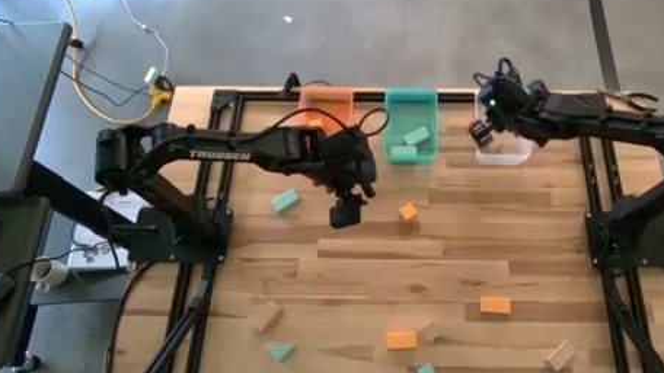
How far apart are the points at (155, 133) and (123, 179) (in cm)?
8.0
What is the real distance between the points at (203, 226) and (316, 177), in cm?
26.2
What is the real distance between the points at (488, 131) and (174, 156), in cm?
59.3
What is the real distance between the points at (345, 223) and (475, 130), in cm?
32.7
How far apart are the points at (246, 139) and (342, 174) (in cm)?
19.8
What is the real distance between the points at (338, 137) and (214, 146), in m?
0.197
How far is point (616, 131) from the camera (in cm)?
73.1
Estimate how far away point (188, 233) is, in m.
0.909
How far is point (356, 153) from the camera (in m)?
0.802
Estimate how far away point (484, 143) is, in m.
0.971
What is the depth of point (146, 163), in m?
0.667
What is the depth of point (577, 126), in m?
0.774
